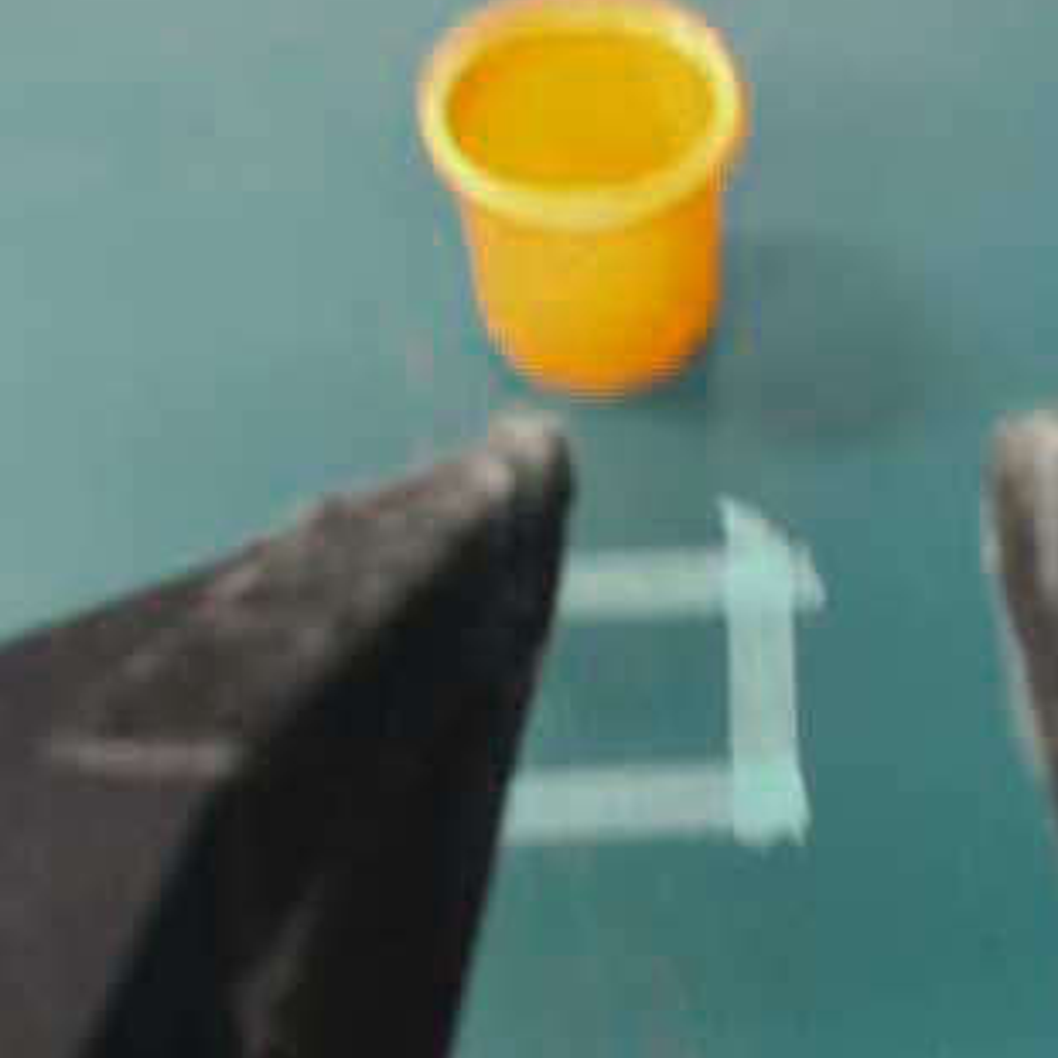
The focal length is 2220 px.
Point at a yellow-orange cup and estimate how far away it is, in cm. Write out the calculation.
Position in the image: (585, 114)
Edge pixels: (466, 225), (742, 135)
Size in the image = sqrt((742 - 466)**2 + (225 - 135)**2) = 290 px
Physical size ~ 5.3 cm
Depth = focal length * physical size / size in the image = 2220 * 5.3 / 290 = 40.6 cm
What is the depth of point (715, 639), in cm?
40.5
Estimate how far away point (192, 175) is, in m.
0.483
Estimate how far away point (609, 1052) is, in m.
0.352
